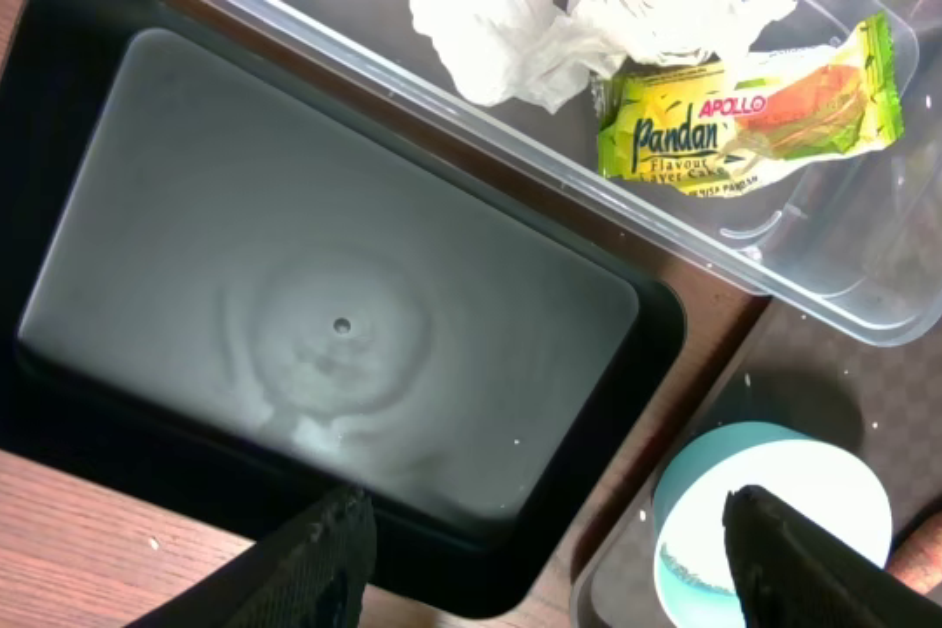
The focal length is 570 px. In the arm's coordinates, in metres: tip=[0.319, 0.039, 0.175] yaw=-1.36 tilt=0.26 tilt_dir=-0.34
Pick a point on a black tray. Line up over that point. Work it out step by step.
Black tray: pixel (60, 419)
Where the gripper would land: (492, 294)
Gap right in the picture ≈ -0.195 m
Gap up in the picture ≈ -0.051 m
Picture right, in the arm's axes = (cos(yaw), sin(yaw)) = (cos(-1.36), sin(-1.36)) = (0.209, -0.978)
Picture up, in the arm's axes = (-sin(yaw), cos(yaw)) = (0.978, 0.209)
Move = gap right × picture right + gap up × picture up = -0.195 × (0.209, -0.978) + (-0.051) × (0.978, 0.209) = (-0.091, 0.180) m
Target = tip + move = (0.319, 0.039) + (-0.091, 0.180) = (0.228, 0.219) m
Length of the move = √((-0.091)² + 0.180²) = 0.202 m
Already lined up (within 0.02 m)? 0.202 ≥ 0.02, so no
